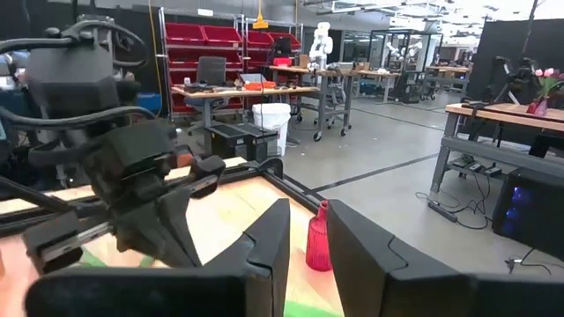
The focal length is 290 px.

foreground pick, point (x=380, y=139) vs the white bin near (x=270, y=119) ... The white bin near (x=270, y=119).
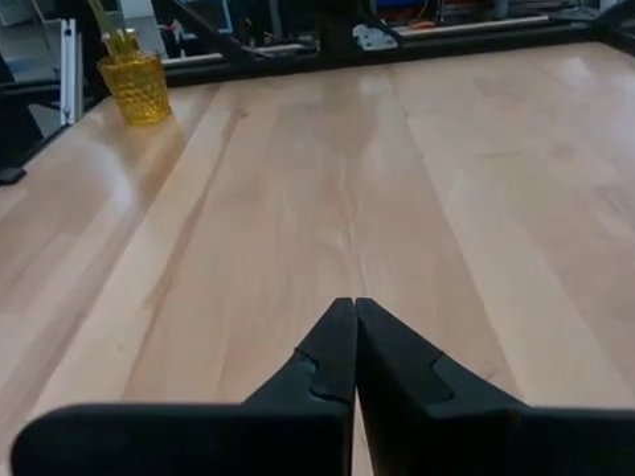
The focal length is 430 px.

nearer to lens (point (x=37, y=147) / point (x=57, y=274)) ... Point (x=57, y=274).
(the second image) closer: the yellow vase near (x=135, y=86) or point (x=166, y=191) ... Point (x=166, y=191).
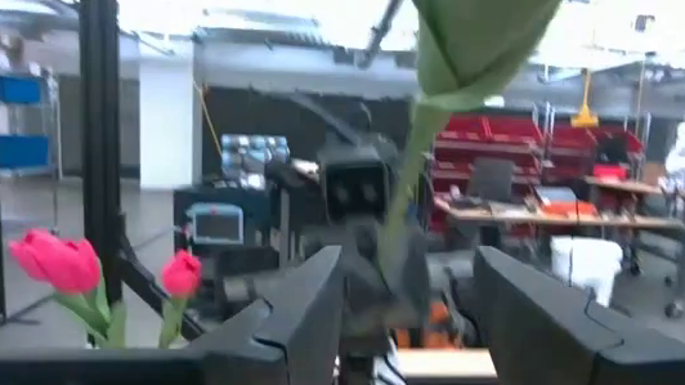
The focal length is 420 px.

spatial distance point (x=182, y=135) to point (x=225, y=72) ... 2.9 feet.
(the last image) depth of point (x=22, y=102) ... 12.3 feet.
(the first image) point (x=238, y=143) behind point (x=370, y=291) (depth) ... 7.9 feet.
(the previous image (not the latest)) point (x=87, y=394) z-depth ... 0.7 feet.
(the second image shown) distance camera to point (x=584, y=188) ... 1.0 feet.
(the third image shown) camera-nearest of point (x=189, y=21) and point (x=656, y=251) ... Point (x=656, y=251).
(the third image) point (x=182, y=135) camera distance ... 16.0 feet.
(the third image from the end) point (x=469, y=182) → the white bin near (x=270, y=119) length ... 7.1 feet.
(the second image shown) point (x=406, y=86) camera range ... 1.8 feet.
